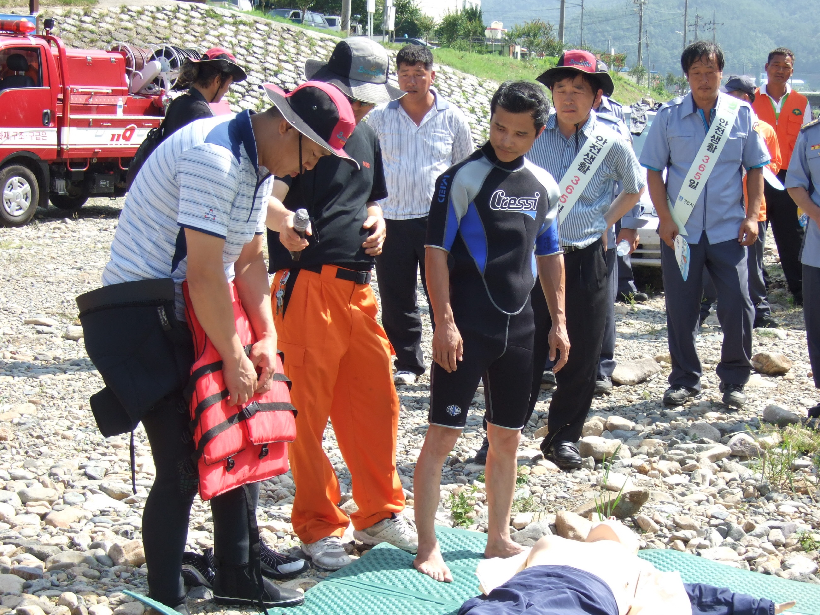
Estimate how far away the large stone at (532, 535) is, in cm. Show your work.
Edges: (514, 541), (548, 523)
Physical span ≈ 17.7 cm
Span in pixels = sqrt((548 - 514)^2 + (541 - 523)^2) = 38 px
Focal length ≈ 810 px
Distance from the camera = focal length * physical span / span in pixels = 810 * 17.7 / 38 = 377.3 cm
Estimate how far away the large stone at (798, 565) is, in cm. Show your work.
Edges: (782, 567), (816, 563)
Physical span ≈ 14.9 cm
Span in pixels = sqrt((816 - 782)^2 + (567 - 563)^2) = 34 px
Distance from the camera = focal length * physical span / span in pixels = 810 * 14.9 / 34 = 355.0 cm
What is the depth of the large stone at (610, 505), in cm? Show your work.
Edges: (572, 510), (648, 497)
Physical span ≈ 38.4 cm
Span in pixels = sqrt((648 - 572)^2 + (510 - 497)^2) = 77 px
Distance from the camera = focal length * physical span / span in pixels = 810 * 38.4 / 77 = 403.9 cm
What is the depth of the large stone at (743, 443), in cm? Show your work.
Edges: (727, 445), (761, 447)
Physical span ≈ 21.0 cm
Span in pixels = sqrt((761 - 727)^2 + (447 - 445)^2) = 34 px
Distance from the camera = focal length * physical span / span in pixels = 810 * 21.0 / 34 = 500.3 cm
